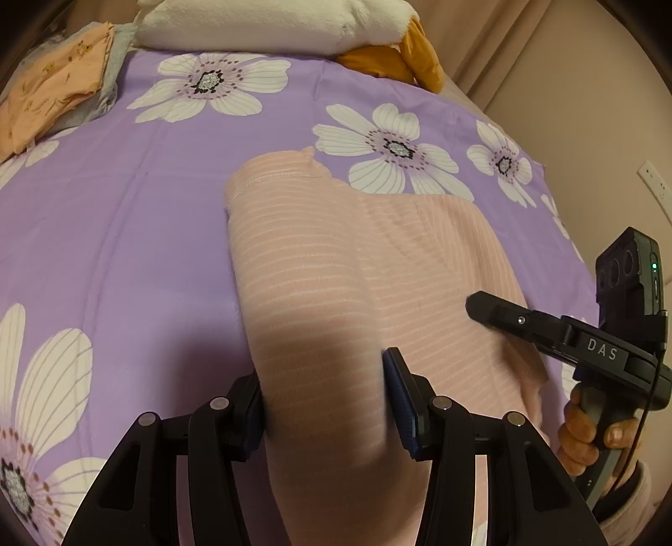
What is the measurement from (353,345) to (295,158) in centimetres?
11.3

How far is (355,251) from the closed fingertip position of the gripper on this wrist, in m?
0.058

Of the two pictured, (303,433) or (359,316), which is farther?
(359,316)

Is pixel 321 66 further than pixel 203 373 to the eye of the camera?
Yes

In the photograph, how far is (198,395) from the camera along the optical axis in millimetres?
105

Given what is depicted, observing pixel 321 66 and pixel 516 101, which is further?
pixel 516 101

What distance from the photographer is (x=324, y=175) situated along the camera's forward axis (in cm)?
15.7

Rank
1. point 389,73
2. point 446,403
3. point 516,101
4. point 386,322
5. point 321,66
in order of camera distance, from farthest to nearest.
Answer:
point 516,101 → point 389,73 → point 321,66 → point 386,322 → point 446,403

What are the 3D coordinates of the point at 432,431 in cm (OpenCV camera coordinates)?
(3.1, 4.6, 6.9)

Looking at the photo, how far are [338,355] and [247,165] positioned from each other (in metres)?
0.118

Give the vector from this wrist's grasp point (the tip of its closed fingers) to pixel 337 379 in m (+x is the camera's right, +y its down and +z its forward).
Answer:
(0.001, -0.001, -0.040)

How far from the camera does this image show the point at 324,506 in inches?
2.80

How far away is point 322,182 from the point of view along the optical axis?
5.89 inches

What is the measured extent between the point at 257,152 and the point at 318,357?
20.8 centimetres

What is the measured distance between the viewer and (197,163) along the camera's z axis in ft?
0.604

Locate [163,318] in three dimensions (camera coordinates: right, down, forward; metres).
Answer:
(-0.092, 0.016, 0.117)

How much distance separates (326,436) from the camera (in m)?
0.082

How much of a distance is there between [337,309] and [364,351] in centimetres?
2.0

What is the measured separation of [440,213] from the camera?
0.188m

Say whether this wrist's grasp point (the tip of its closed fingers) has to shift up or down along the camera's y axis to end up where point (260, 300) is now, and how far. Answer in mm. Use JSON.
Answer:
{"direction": "up", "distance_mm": 30}

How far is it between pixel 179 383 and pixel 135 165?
19.9 centimetres

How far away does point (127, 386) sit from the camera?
0.091 m

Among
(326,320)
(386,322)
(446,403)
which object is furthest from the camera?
(386,322)

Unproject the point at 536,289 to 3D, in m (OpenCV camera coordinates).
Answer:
(0.252, 0.001, 0.252)

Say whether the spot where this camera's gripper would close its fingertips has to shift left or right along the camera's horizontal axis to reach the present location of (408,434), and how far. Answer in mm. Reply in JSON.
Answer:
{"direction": "right", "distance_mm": 25}

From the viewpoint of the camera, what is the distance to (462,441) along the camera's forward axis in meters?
0.058

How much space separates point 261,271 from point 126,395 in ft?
0.315
